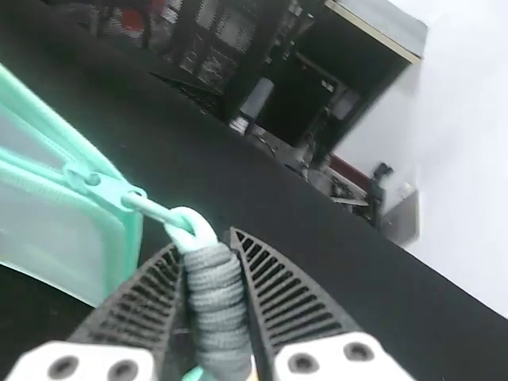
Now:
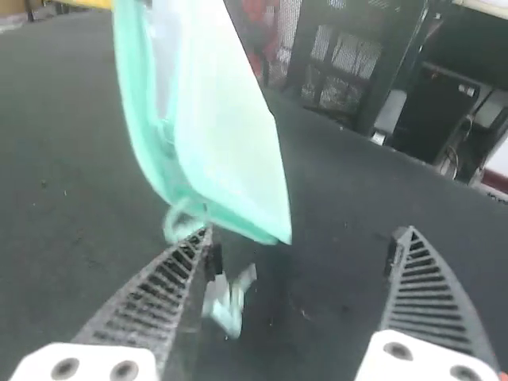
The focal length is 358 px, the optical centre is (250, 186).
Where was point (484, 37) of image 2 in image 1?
[346, 40]
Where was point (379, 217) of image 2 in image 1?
[224, 198]
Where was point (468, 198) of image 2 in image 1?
[299, 186]
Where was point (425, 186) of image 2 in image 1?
[267, 174]
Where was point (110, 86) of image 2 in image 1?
out of view
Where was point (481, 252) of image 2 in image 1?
[300, 231]
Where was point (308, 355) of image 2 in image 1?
hidden
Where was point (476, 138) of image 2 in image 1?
[330, 128]
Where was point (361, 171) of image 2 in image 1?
[216, 155]
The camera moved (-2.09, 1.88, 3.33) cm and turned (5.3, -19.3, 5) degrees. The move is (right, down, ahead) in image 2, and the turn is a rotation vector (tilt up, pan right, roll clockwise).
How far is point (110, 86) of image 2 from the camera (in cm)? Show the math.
Match in image 1: out of view, so can't triangulate
Depth ~ 50.4 cm
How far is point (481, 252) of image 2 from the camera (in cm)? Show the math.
Match in image 1: (300, 231)
Lens distortion: small
Without the rotation = (300, 231) rotated by (-5.3, 19.3, -5) degrees = (443, 262)
Disparity in x = 443 - 481 = -38 px
Pixels from centre = 443 - 250 = 193 px
Depth = (focal length * move right - pixels from centre * move ahead) / disparity = (358 * (-2.09) - 193 * 3.33) / (-38) = (-748.22 - 642.69) / (-38) = -1390.91 / (-38) = 36.6 cm
